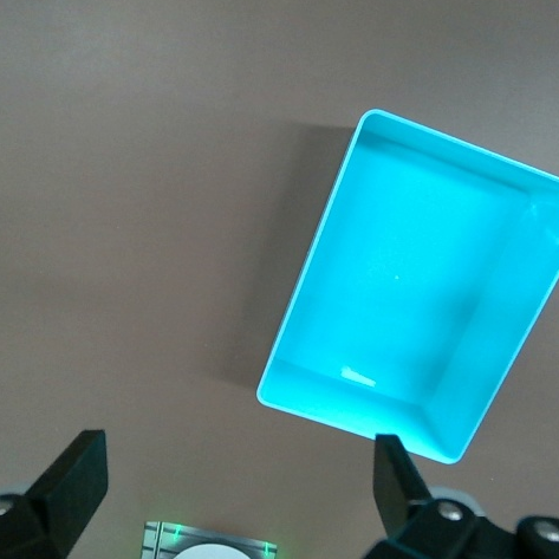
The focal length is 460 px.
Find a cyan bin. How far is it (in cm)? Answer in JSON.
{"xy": [311, 309], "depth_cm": 57.0}
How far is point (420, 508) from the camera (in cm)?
11.1
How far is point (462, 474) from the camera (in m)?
0.628
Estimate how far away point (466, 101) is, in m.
0.501
